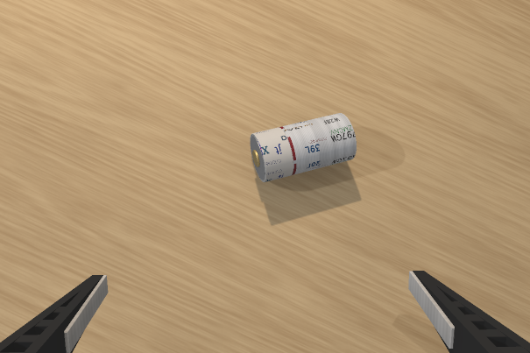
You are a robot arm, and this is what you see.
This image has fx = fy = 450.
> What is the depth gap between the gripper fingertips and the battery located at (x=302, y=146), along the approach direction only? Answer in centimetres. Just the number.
9.6
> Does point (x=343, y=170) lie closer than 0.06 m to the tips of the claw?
no
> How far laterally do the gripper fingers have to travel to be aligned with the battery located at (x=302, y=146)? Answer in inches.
right by 0.9
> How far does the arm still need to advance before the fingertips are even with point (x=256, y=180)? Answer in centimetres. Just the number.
11.0
